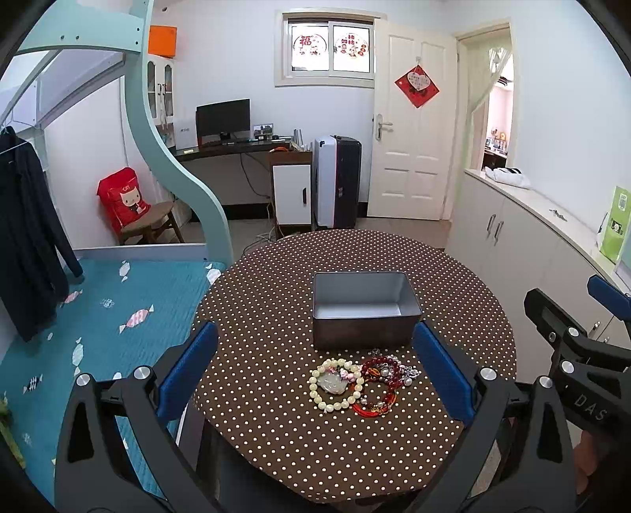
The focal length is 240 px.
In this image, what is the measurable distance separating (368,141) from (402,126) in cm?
35.3

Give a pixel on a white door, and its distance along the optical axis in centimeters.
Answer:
(413, 138), 190.6 centimeters

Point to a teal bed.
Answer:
[98,315]

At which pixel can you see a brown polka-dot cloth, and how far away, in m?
[276, 315], 0.376 m

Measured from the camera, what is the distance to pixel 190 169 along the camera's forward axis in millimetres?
2122

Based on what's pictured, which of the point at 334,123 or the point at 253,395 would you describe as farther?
the point at 334,123

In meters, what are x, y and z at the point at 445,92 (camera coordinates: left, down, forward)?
(-1.182, -1.488, 1.621)

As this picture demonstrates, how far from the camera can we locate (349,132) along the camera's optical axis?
1990 millimetres

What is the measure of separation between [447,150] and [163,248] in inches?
94.12

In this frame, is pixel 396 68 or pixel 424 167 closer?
pixel 396 68

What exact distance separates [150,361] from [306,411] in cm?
59.1

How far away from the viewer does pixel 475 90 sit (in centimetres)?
150.5

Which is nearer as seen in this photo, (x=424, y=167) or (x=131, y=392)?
(x=131, y=392)

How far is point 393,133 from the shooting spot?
74.78 inches

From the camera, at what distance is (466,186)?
3.822 ft

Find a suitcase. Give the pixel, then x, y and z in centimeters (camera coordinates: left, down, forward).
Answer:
(339, 181), at (-17.9, -55.5, 179.5)

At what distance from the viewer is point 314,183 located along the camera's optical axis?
5.840ft

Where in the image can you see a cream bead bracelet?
(335, 385)

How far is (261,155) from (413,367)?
7.226ft

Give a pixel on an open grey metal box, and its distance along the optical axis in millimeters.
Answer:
(362,309), 382 millimeters

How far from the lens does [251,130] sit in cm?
192.0

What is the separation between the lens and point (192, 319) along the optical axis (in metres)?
0.695

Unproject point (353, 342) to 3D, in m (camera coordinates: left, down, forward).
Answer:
(-0.050, 0.119, 0.311)
